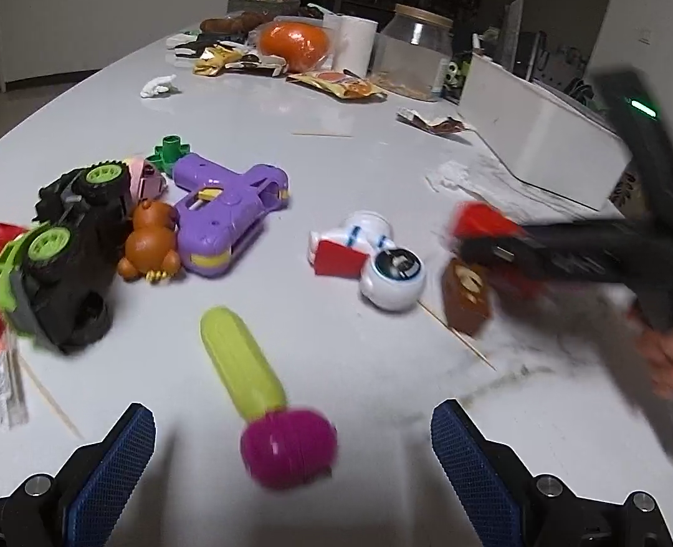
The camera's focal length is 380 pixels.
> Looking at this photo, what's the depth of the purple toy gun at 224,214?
about 18.6cm
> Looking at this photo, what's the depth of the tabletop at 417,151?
about 36.9cm
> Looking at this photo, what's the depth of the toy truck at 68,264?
about 11.4cm
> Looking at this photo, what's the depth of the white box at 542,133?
about 34.8cm
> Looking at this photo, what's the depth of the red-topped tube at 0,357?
about 11.4cm
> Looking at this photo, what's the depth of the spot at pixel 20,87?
about 234.3cm
